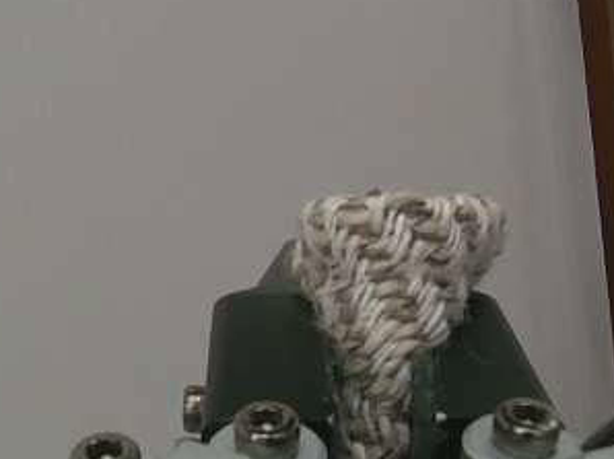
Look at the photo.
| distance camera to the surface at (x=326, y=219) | 6.2 inches |
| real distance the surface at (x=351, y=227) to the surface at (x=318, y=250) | 0.3 inches |
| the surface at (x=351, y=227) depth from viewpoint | 6.1 inches |
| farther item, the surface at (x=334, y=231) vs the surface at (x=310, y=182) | The surface at (x=310, y=182) |
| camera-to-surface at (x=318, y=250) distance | 6.2 inches |
